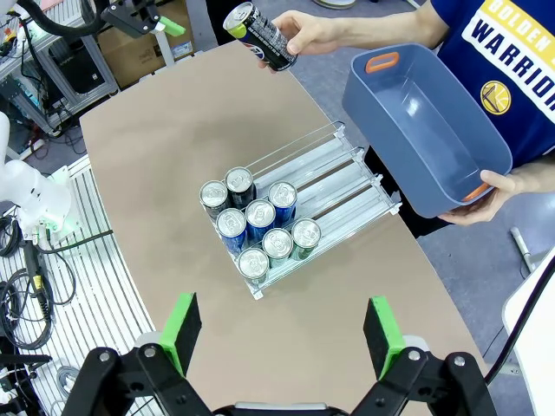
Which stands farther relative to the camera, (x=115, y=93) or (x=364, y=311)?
(x=115, y=93)

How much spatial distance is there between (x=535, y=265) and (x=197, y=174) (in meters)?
2.125

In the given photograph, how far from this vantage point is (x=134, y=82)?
1834 millimetres

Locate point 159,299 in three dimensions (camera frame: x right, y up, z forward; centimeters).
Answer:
(-25.1, -18.1, 61.7)

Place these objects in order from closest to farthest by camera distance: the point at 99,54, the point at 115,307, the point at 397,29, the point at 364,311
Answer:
the point at 397,29
the point at 364,311
the point at 115,307
the point at 99,54

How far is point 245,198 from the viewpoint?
593 millimetres

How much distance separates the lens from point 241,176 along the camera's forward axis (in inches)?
22.52

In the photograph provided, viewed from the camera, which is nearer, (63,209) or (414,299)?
(414,299)

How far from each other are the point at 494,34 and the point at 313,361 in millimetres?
711

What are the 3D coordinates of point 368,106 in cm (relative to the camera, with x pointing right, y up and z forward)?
(14.3, 16.9, 45.1)

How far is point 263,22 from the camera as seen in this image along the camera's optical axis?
0.368 metres

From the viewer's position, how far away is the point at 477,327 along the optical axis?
4.923 ft

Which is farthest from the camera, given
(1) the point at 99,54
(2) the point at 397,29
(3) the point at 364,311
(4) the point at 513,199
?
(4) the point at 513,199

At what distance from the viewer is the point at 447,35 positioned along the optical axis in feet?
1.621

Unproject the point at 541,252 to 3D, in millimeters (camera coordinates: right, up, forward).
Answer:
(1765, -252, 1533)

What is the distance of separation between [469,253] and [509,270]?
363 millimetres

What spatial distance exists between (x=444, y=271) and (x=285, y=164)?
1364 millimetres

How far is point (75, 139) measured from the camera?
170.4 cm

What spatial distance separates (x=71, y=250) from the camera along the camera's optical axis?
772 millimetres

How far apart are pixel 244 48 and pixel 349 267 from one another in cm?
68.6

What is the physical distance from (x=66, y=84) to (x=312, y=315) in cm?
183.0

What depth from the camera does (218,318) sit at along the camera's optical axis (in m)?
0.610
